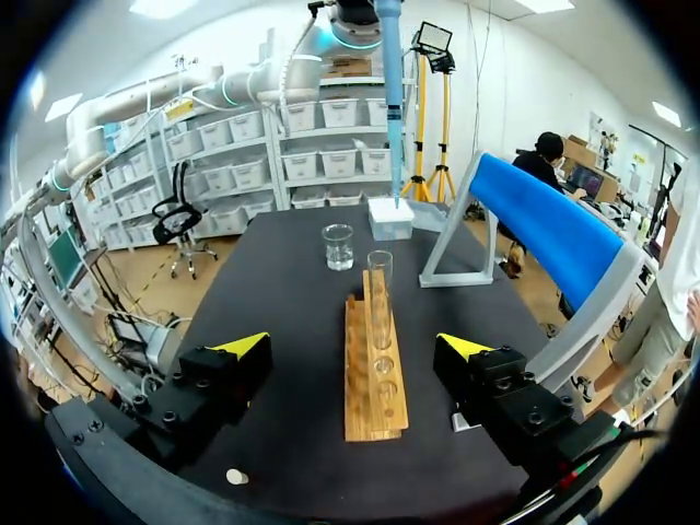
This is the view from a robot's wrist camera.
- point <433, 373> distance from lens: 29 cm
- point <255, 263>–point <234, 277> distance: 7 cm
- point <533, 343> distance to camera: 30 cm
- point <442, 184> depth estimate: 191 cm
